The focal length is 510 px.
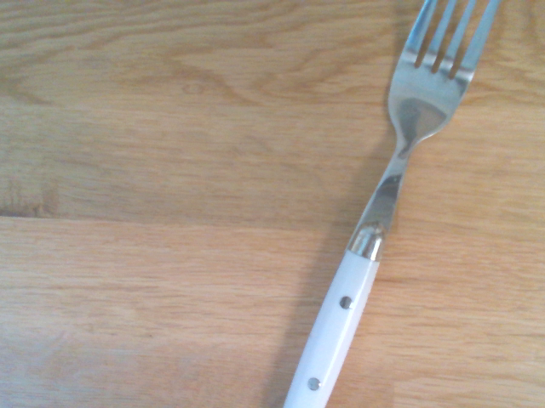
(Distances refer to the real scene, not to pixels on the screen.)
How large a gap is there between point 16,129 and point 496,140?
200 mm

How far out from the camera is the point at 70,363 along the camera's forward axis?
230 millimetres

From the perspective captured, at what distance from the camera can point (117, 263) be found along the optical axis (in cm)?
22.5

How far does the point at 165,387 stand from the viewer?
0.22m

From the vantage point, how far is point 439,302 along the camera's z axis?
20.4cm

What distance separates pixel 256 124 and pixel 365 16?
0.196 ft

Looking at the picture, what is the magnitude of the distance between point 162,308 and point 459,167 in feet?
0.44

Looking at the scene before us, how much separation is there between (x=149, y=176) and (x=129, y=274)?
44 mm

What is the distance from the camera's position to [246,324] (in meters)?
0.22

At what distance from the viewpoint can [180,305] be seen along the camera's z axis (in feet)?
0.73

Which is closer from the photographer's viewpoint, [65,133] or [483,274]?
[483,274]

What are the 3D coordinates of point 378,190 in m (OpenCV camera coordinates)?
(0.040, -0.003, 0.198)

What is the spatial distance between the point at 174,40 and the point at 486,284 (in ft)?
0.52

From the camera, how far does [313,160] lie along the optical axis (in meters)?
0.21

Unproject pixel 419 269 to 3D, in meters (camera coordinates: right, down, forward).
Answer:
(0.057, 0.028, 0.205)

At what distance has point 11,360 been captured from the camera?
0.23 metres

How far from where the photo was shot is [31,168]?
229mm

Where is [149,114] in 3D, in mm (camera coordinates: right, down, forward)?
(-52, -36, 219)

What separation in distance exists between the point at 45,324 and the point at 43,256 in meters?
0.03

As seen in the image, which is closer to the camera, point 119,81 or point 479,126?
point 479,126
